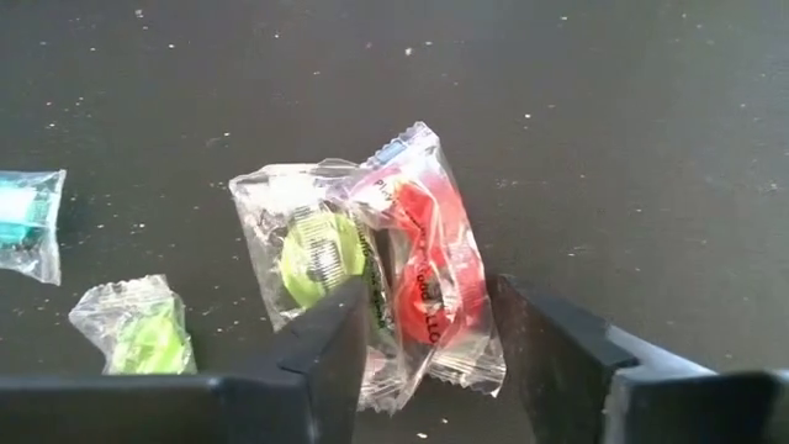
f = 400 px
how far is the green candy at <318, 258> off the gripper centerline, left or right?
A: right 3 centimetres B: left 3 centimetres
B
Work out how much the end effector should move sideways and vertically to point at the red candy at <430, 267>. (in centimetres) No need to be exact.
left 0 centimetres / up 1 centimetre
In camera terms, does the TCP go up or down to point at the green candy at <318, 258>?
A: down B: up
B
